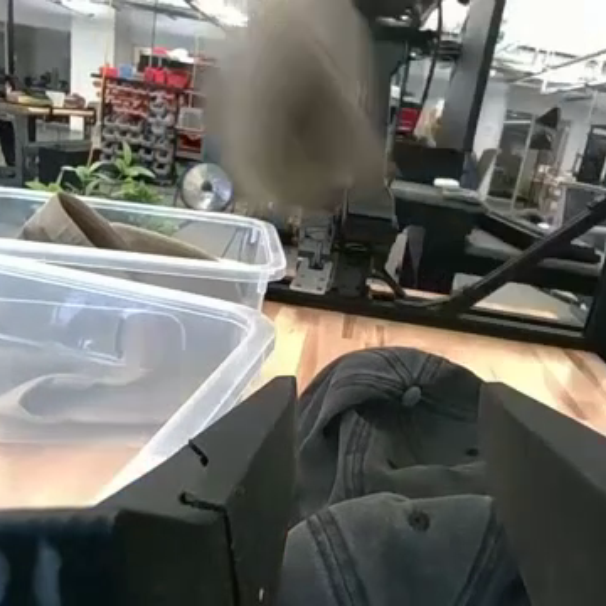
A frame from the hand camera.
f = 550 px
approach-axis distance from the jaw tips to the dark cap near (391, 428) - 9.1in
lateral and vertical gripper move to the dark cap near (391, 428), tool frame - right by 0.8in and down by 6.0in
